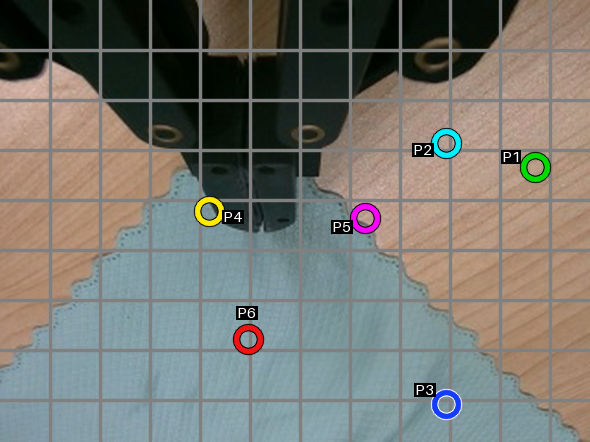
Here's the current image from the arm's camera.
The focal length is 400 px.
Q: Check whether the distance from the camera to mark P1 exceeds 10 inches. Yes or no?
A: No
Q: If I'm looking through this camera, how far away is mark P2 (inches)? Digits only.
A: 4.3
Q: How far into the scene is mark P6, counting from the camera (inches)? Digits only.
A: 5.6
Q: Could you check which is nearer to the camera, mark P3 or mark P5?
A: mark P5
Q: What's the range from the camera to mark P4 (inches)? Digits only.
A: 4.7
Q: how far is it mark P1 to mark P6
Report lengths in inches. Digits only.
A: 4.2
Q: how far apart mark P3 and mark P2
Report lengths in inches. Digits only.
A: 4.1
